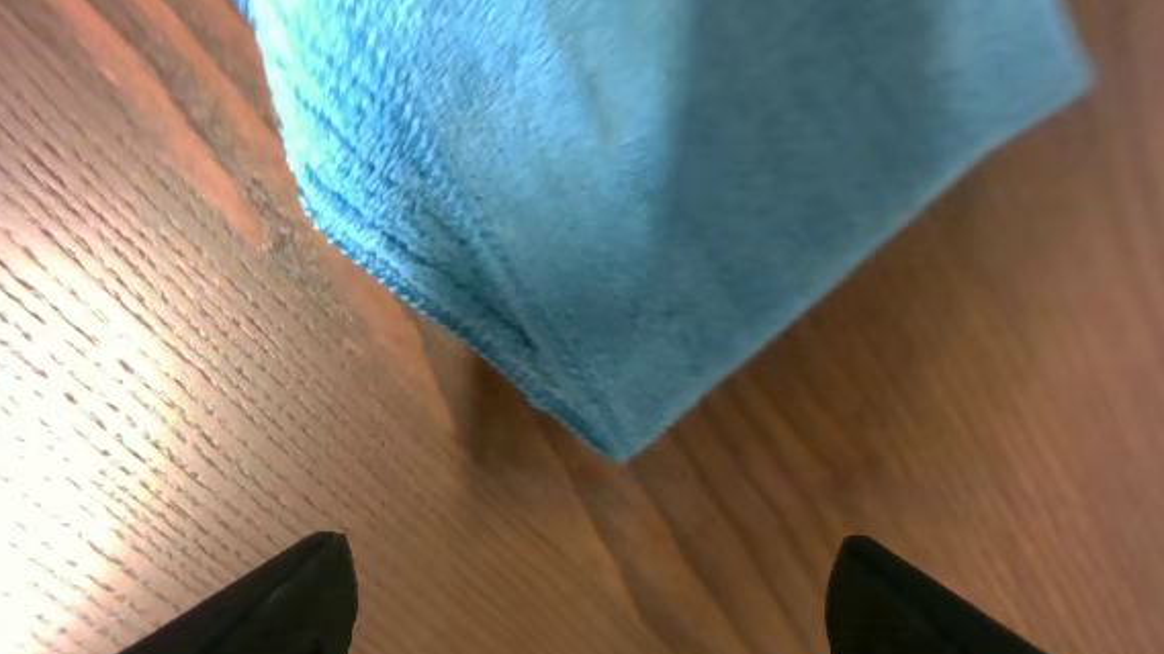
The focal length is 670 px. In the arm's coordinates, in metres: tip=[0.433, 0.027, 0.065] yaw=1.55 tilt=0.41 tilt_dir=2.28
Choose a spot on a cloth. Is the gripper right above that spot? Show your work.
Cloth: pixel (614, 148)
Going straight down, the gripper lands at: (487, 414)
Offset right in the image ≈ 0.030 m
Offset up in the image ≈ 0.065 m
Image right, in the arm's axes = (cos(yaw), sin(yaw)) = (cos(1.55), sin(1.55)) = (0.021, 1.000)
Image up, in the arm's axes = (-sin(yaw), cos(yaw)) = (-1.000, 0.021)
Move = offset right · image right + offset up · image up = 0.030 · (0.021, 1.000) + 0.065 · (-1.000, 0.021) = (-0.064, 0.031) m
New position = tip + move = (0.433, 0.027) + (-0.064, 0.031) = (0.369, 0.058) m
Distance to move = √((-0.064)² + 0.031²) = 0.071 m
Lined up (within 0.02 m)? 0.071 ≥ 0.02, so no
